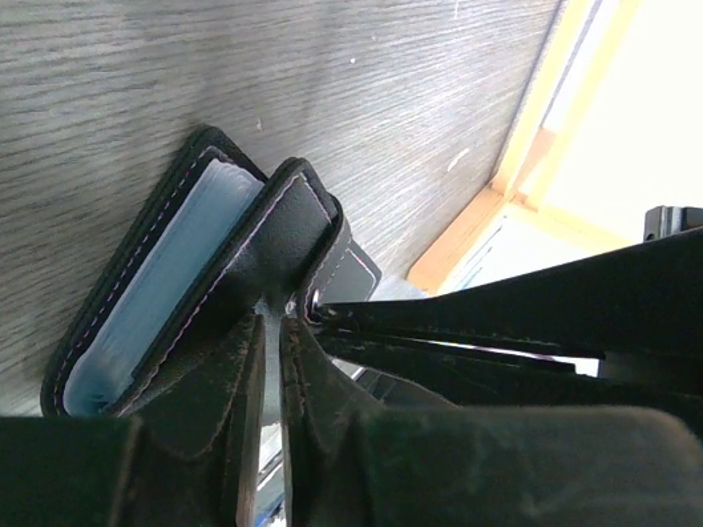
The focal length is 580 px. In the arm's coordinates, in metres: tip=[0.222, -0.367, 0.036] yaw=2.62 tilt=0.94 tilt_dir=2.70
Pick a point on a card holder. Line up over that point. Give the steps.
Card holder: at (290, 253)
Spot straight below the gripper: (197, 281)
Offset right in the image ≈ 0.008 m
Offset up in the image ≈ 0.020 m
Image right, in the arm's axes = (cos(yaw), sin(yaw)) = (cos(2.62), sin(2.62)) = (-0.867, 0.498)
Image up, in the arm's axes = (-sin(yaw), cos(yaw)) = (-0.498, -0.867)
Move = offset right × image right + offset up × image up = 0.008 × (-0.867, 0.498) + 0.020 × (-0.498, -0.867) = (-0.017, -0.013) m
Goal = tip + move = (0.222, -0.367) + (-0.017, -0.013) = (0.205, -0.380) m
Distance to move = √((-0.017)² + (-0.013)²) = 0.021 m
Lined up to begin with (within 0.02 m)? 0.021 ≥ 0.02, so no
